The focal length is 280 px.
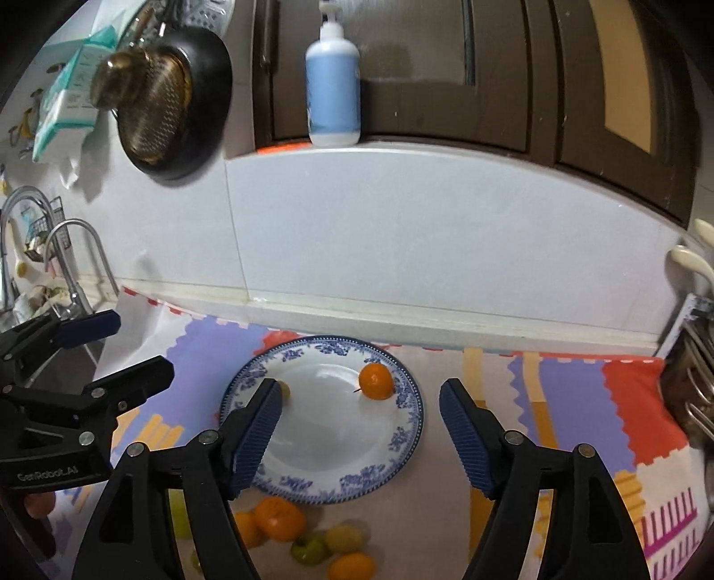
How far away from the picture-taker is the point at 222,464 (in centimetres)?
6.5

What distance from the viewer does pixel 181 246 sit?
36.1 cm

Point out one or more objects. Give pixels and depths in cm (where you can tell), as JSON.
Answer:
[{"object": "orange fruit", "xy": [352, 566]}, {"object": "black pan", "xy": [178, 103], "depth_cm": 19.2}, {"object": "small yellow-green fruit", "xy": [284, 388]}, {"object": "plate", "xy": [403, 428], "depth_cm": 25.5}, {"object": "perforated metal strainer", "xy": [155, 112]}]

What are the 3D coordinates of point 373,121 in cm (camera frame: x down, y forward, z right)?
(-22.9, 28.3, 1.5)

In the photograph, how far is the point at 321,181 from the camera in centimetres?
27.5

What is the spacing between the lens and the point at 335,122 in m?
0.243

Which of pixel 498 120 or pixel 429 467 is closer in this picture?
pixel 429 467

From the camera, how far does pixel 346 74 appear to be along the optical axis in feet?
0.688

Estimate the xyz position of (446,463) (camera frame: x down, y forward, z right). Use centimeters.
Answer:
(15.2, 22.8, 8.3)

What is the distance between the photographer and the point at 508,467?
63mm

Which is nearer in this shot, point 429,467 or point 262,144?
point 429,467

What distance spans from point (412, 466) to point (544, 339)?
24.3cm

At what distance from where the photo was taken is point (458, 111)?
25.5 cm

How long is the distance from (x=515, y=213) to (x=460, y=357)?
19.0 cm

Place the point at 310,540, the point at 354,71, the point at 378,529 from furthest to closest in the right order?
1. the point at 354,71
2. the point at 378,529
3. the point at 310,540

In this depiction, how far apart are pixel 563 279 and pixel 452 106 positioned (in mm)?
252

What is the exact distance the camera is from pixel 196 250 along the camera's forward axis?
360mm

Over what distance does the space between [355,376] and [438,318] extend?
0.128 m
